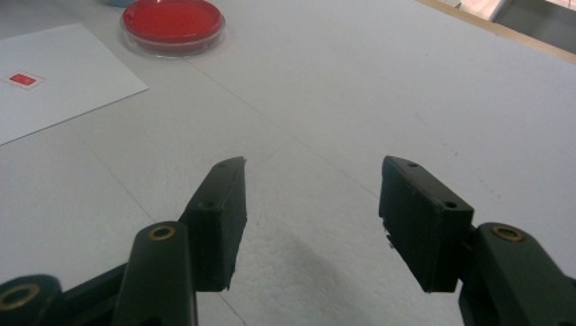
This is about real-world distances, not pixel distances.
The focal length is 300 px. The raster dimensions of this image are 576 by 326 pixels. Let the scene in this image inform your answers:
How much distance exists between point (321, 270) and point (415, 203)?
0.228 ft

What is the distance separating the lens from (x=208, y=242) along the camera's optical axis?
0.07 m

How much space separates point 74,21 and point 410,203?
292mm

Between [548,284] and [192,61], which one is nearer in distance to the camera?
[548,284]

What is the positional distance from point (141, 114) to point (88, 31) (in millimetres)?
112

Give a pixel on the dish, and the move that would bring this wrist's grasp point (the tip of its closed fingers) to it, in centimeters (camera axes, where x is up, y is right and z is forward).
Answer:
[171,23], offset (11.6, -10.0, 12.0)

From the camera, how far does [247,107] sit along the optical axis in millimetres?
198

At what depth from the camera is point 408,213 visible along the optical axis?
83 mm

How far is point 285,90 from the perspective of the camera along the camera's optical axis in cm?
21.6

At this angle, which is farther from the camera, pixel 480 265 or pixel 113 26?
pixel 113 26

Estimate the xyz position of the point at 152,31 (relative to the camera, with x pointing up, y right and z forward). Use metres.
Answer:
(0.098, -0.101, 0.220)

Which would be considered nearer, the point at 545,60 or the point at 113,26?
the point at 113,26

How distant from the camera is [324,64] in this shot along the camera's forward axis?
24.5 centimetres

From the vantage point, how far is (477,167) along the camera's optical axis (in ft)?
0.62

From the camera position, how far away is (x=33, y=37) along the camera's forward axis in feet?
0.72

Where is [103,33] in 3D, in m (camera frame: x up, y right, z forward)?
(0.103, -0.147, 0.235)

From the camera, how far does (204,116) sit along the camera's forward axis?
0.19 meters

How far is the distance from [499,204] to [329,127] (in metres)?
0.11
